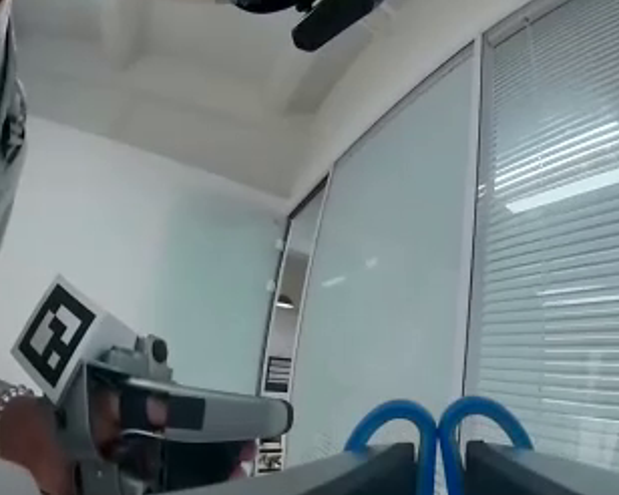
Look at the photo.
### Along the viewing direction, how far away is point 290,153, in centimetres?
277.0 cm

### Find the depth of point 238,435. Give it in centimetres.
17.6 cm

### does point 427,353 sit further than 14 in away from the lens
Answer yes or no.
yes

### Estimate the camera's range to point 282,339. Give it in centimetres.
229.6 cm

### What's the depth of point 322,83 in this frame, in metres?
2.633 m

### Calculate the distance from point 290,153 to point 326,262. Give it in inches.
63.5 in

